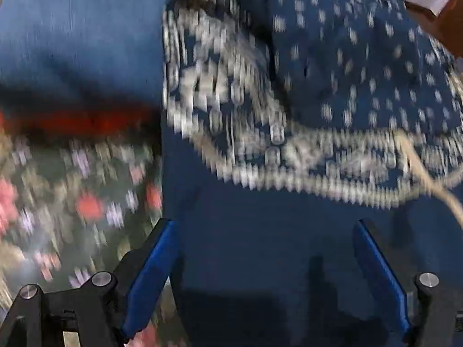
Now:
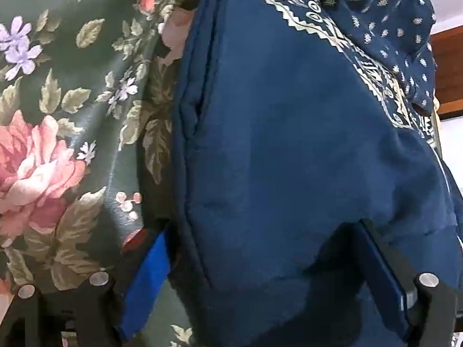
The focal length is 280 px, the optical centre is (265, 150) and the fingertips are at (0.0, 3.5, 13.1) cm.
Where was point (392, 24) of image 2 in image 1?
[376, 69]
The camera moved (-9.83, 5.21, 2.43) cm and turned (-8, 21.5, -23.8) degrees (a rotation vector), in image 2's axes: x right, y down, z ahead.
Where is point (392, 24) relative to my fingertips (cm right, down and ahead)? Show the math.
Same point in image 1: (376, 69)
Lens distortion: too large to triangulate
Depth ≈ 25.8 cm
Right of the camera ≈ 13.7 cm
Down from the camera ≈ -13.6 cm
Offset = (right, down, depth) − fingertips = (13.7, -13.6, 25.8) − (0.0, 3.5, 13.1) = (13.7, -17.1, 12.7) cm
Between the fingers? no
